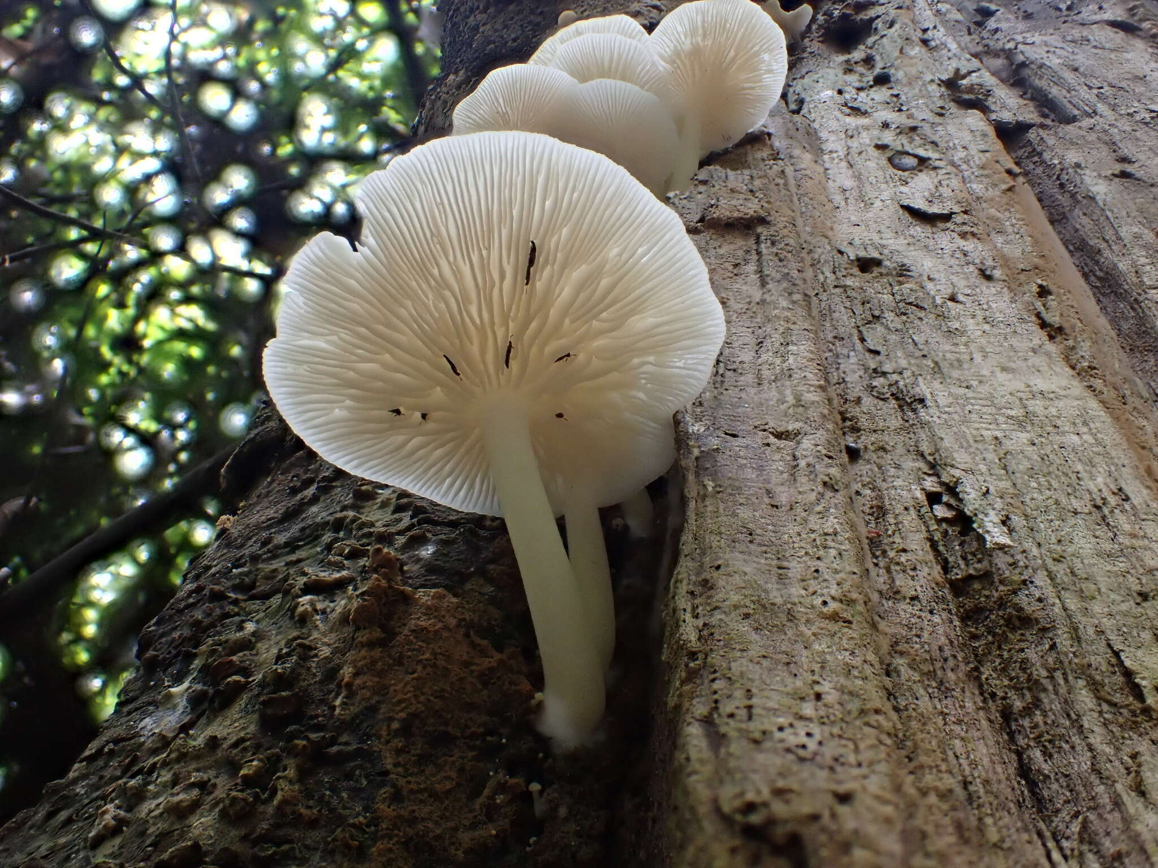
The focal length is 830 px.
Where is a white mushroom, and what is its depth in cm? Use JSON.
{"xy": [501, 359], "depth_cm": 10.9}
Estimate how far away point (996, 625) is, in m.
0.089
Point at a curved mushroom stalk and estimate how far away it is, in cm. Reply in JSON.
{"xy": [544, 581], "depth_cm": 10.2}
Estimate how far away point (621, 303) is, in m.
0.106
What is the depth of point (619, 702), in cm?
10.3
